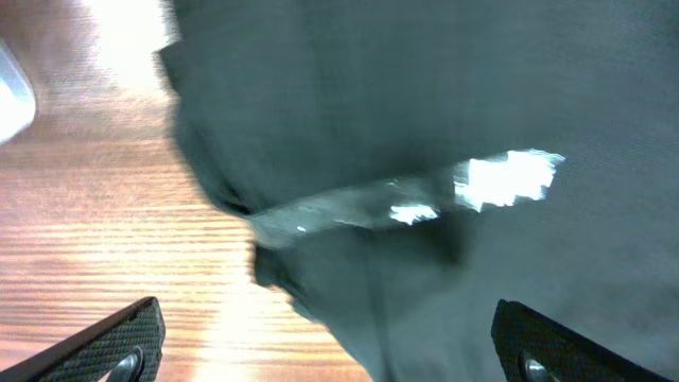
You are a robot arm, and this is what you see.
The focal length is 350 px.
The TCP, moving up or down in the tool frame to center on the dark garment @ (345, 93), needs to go 0.059 metres up.
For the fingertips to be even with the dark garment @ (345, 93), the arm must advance 0.005 metres.
